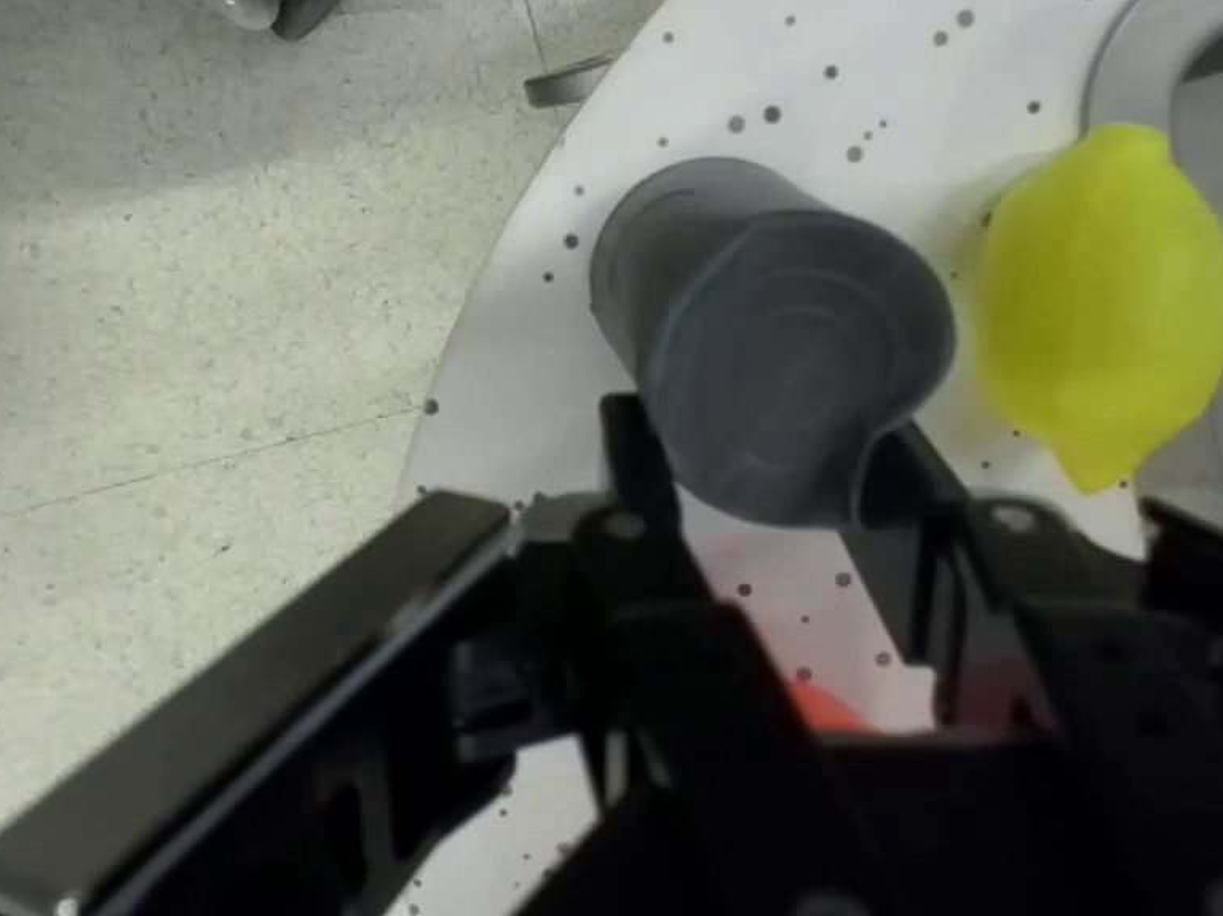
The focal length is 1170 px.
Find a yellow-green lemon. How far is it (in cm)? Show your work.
Pixel: (1110, 311)
Edge pixels: (1016, 180), (1184, 427)
Apparent size = √((1184 − 1016)² + (427 − 180)²) = 299 px
True size ≈ 4.7 cm
Distance from the camera = focal length × true size ÷ apparent size = 1170 × 4.7 ÷ 299 = 18.4 cm
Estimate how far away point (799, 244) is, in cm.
14.5
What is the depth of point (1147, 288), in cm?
17.6
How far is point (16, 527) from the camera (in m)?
0.87
